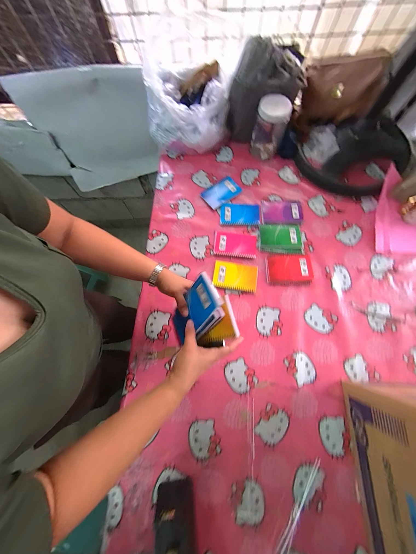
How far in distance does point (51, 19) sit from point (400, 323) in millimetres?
1360

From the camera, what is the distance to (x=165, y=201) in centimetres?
66.3

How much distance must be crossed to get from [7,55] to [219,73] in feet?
2.29

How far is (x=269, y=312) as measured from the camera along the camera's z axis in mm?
543

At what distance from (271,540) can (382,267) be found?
28.55 inches

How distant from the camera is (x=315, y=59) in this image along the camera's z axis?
0.62 m

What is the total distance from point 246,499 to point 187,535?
0.461 ft

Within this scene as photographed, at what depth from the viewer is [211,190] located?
67.3 centimetres

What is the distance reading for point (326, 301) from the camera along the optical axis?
54.6cm

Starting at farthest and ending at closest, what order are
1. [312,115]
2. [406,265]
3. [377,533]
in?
[312,115]
[406,265]
[377,533]

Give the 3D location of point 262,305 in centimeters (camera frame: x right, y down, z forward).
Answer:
(15.9, 8.3, 54.9)

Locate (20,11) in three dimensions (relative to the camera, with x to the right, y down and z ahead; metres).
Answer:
(-0.545, -0.772, 0.546)

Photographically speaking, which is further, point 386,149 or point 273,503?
point 386,149

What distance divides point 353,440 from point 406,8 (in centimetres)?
117.1

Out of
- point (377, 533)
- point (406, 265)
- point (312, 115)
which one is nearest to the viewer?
point (377, 533)

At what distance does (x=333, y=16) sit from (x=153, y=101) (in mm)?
586

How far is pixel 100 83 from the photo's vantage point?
681 millimetres

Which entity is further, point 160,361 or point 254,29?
point 254,29

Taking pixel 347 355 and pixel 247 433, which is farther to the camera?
pixel 347 355

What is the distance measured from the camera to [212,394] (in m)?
0.49

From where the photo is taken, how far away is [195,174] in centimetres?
68.8

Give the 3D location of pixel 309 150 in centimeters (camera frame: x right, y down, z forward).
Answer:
(38.4, -47.8, 70.9)

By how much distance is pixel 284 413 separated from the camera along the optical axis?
466 millimetres
